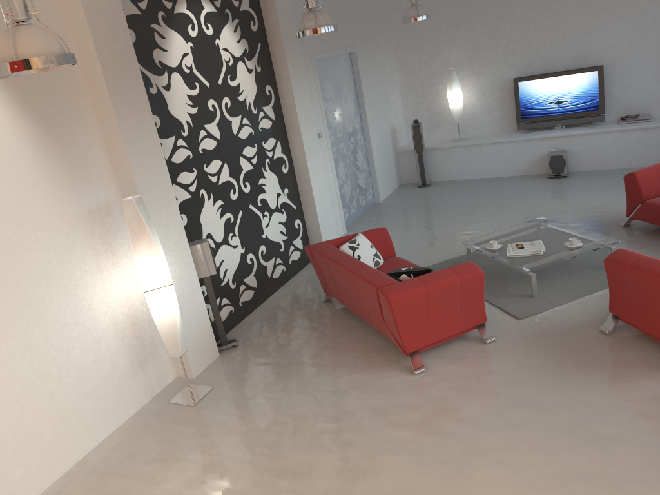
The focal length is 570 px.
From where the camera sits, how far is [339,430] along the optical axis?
4.10 m

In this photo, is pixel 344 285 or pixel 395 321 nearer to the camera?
pixel 395 321

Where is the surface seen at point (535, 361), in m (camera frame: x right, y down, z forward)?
(1.60, 0.89, 4.46)

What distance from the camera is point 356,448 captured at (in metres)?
3.88

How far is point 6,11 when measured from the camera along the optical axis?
8.26 feet

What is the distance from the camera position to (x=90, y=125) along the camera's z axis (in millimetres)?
4469

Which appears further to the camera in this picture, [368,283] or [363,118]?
[363,118]

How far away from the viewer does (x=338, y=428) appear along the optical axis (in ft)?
13.5

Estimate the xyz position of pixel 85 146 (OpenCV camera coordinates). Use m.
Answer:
(-1.89, -0.78, 4.42)

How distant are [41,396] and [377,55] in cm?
764

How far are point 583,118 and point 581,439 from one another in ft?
23.2

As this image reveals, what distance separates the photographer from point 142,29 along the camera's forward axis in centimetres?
496

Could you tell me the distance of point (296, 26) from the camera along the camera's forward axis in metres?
6.90

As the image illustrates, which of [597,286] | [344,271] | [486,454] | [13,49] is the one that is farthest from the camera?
[597,286]

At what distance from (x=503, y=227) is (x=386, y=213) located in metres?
2.11

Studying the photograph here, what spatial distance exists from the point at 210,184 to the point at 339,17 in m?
4.08

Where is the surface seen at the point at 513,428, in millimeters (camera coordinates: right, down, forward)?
(1213, 1196, 3782)

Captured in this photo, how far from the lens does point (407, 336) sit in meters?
4.60

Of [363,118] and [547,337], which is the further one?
[363,118]

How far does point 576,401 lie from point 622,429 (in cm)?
37

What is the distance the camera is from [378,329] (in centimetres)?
504

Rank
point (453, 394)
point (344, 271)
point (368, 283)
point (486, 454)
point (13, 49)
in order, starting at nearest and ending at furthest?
1. point (13, 49)
2. point (486, 454)
3. point (453, 394)
4. point (368, 283)
5. point (344, 271)

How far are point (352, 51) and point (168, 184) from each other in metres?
4.85
